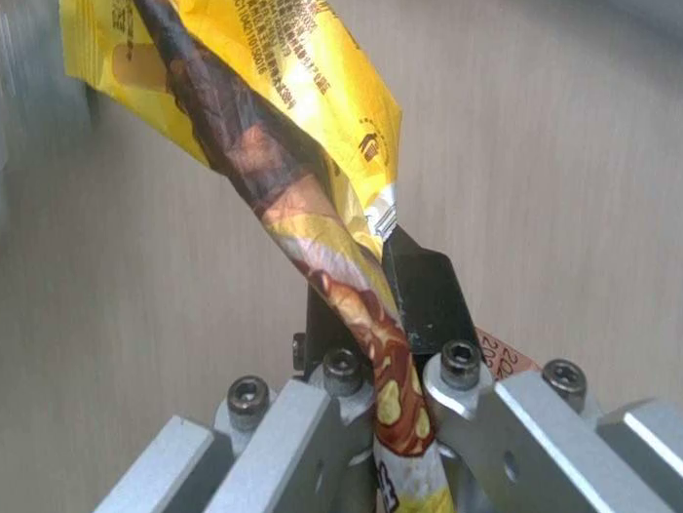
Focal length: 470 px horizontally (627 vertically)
Operator: Camera-to-surface at [71, 311] range?
Robot: 21 centimeters.
Operator: For the surface at [184, 279] and the surface at [51, 66], whose distance to the camera is larger?
Robot: The surface at [51, 66].
Operator: Which has more distance from the camera: the surface at [121, 143] or the surface at [108, 291]?
Robot: The surface at [121, 143].
Operator: What distance separates the surface at [201, 272] from the camera?
Robot: 25 centimeters.
Operator: The surface at [517, 286] is how far from the camera?
Robot: 30 centimeters.
Operator: What's the 3D distance the surface at [517, 286] to the surface at [108, 291]?
Robot: 24 centimeters.
